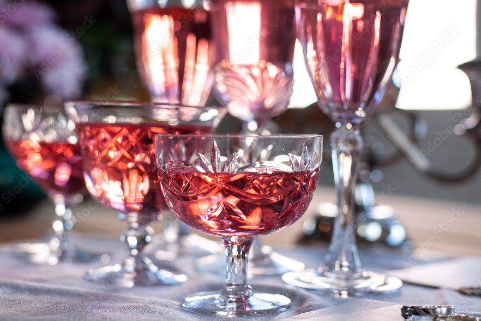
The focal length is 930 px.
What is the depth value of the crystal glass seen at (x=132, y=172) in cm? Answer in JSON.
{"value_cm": 53.3}
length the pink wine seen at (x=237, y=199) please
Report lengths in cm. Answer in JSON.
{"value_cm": 7.3}
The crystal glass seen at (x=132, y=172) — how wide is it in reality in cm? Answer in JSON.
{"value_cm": 10.6}
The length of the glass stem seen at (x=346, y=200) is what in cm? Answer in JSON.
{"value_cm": 9.0}
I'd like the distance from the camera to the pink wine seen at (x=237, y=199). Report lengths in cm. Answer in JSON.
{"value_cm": 46.4}
